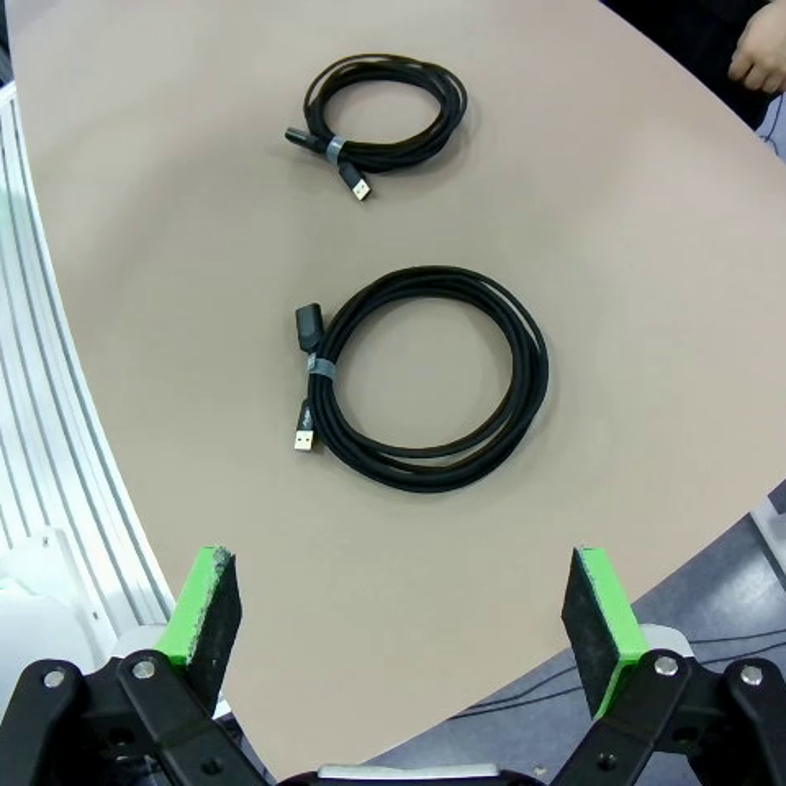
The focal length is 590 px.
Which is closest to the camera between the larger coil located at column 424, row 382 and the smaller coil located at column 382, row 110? larger coil
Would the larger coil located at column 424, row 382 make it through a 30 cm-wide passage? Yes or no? Yes
